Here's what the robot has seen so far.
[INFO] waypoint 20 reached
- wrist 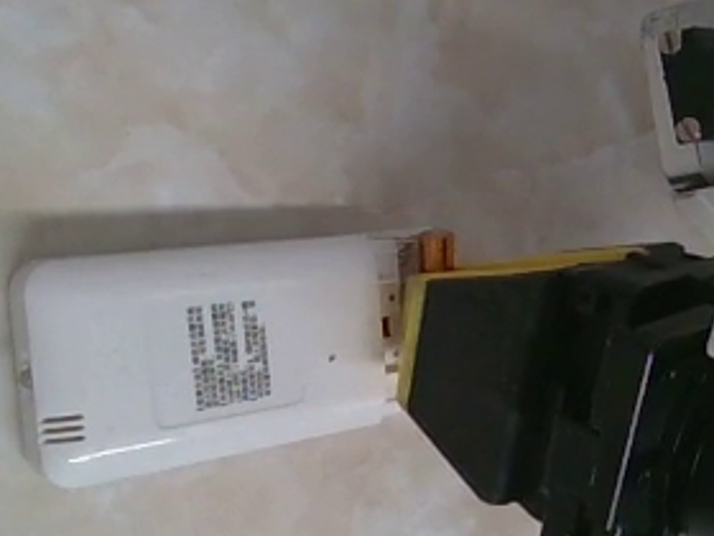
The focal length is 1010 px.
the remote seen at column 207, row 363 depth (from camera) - 25.0 centimeters
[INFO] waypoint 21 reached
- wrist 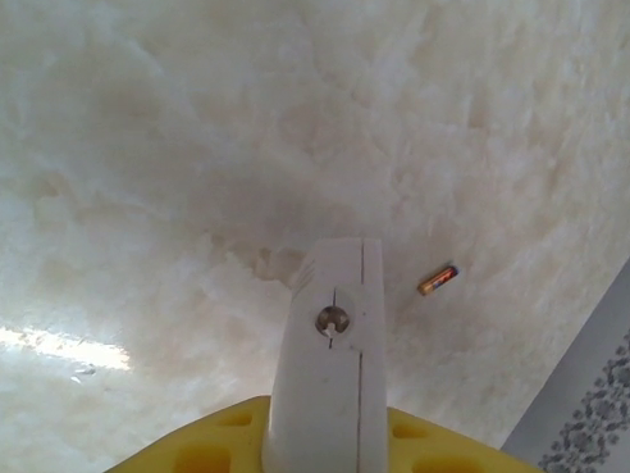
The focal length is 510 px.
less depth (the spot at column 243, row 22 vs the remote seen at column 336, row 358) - the remote seen at column 336, row 358
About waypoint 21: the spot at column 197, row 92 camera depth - 25.3 centimeters
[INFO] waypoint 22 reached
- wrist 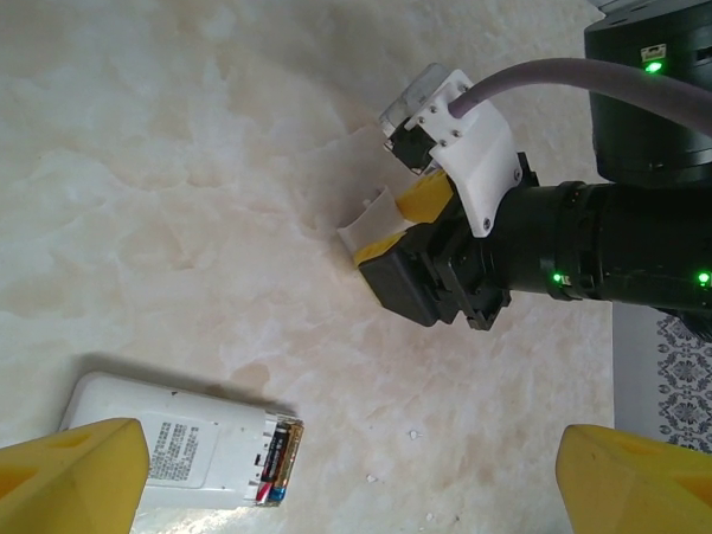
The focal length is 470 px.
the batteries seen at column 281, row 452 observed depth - 26.2 centimeters
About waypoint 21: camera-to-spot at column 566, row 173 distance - 51.4 centimeters
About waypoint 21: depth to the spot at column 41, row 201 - 23.1 centimeters
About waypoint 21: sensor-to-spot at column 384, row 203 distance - 36.8 centimeters
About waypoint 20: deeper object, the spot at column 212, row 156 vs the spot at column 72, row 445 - the spot at column 212, row 156
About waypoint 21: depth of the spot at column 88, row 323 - 26.9 centimeters
